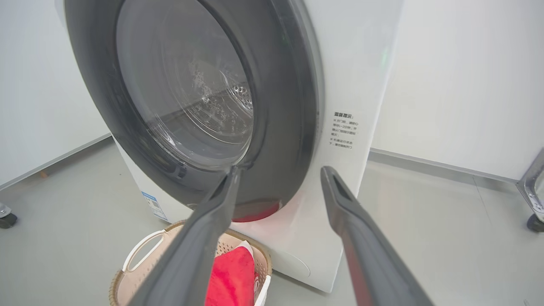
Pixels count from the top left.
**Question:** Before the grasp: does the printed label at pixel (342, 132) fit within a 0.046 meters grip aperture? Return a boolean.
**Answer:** true

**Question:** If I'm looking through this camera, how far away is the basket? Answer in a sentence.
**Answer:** The basket lies at roughly 0.394 meters from the camera.

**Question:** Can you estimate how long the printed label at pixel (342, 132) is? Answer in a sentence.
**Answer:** The longest measurement of the printed label at pixel (342, 132) is around 0.043 meters.

